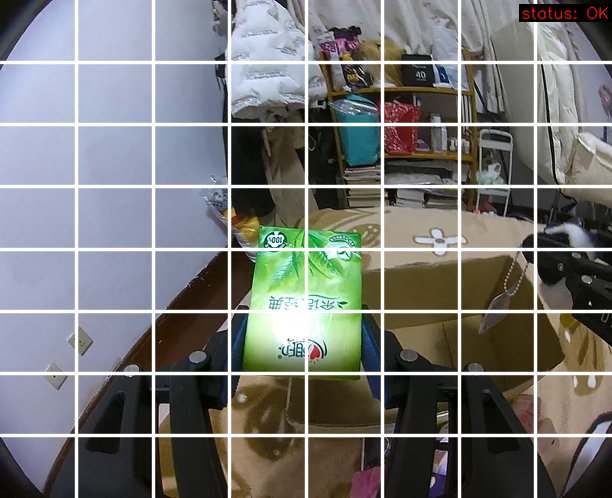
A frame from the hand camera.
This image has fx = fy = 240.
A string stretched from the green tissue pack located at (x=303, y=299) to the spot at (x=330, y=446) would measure 20.1cm.
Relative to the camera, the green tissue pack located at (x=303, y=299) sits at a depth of 10.2cm.
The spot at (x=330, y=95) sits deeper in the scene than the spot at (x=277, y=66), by 26.9cm.
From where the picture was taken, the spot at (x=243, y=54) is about 60.5cm away.
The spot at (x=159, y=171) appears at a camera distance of 83.6cm.
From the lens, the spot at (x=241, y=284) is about 117.4cm away.
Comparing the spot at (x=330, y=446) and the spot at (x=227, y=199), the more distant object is the spot at (x=227, y=199).
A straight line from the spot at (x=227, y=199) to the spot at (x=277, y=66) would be 62.7cm long.
